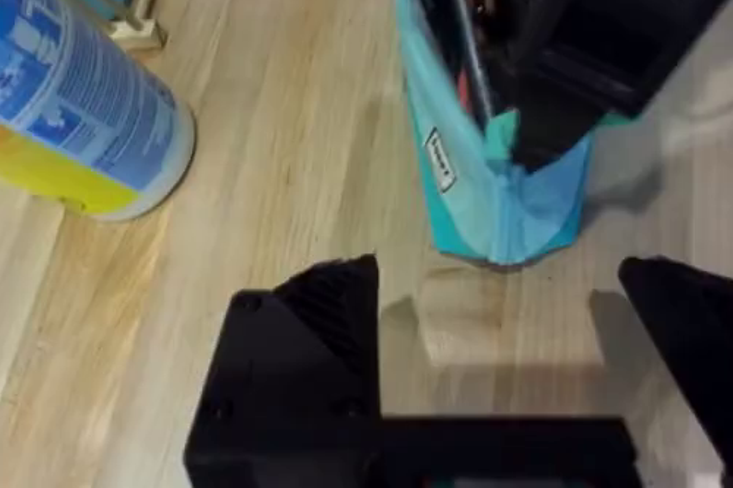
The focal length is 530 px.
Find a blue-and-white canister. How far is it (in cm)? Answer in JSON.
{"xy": [40, 85], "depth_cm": 26.0}
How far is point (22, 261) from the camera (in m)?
0.39
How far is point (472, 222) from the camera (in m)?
0.26
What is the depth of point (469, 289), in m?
0.30
